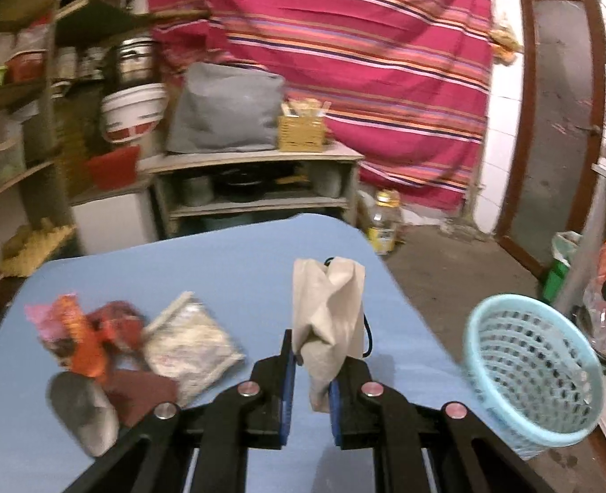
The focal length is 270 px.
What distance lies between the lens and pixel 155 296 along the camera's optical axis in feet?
1.154

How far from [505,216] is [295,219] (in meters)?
1.618

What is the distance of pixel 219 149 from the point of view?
0.982 metres

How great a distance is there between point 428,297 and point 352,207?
0.524 m

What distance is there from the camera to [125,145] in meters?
0.908

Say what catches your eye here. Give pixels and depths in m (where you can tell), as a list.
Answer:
- basket (535, 373)
- blue table (219, 258): 0.438 m
- striped cloth (352, 84): 1.147 m
- clear plastic packet (193, 347)
- crumpled beige paper bag (330, 311): 0.099 m

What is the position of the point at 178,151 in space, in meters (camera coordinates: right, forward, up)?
(-0.527, 1.028, 0.407)

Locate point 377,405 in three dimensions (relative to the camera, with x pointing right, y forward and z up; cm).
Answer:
(2.0, 6.4, -4.3)

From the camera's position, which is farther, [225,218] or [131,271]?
[225,218]

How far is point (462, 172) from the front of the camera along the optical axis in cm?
147.1

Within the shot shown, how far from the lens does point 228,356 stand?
24.9 cm

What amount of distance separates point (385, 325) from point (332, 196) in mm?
809

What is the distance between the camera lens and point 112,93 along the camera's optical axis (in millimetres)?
794

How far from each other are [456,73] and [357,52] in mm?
596

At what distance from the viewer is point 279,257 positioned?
44.1 centimetres

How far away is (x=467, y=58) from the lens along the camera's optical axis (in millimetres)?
1073

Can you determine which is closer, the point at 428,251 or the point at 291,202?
the point at 291,202

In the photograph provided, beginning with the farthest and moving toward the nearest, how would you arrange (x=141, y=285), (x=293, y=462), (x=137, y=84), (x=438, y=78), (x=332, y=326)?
(x=438, y=78) → (x=137, y=84) → (x=141, y=285) → (x=293, y=462) → (x=332, y=326)
